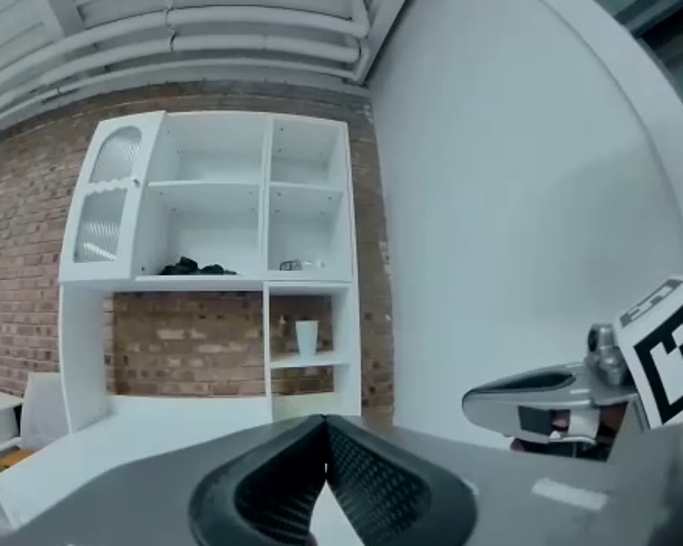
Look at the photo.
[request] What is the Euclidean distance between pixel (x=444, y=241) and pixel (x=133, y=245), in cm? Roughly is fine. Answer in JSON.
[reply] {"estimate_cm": 107}
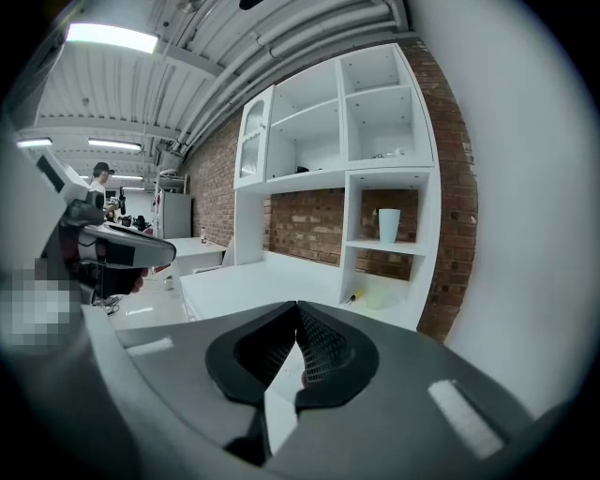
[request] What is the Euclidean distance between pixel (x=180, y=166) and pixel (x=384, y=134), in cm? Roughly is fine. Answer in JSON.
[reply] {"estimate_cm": 482}
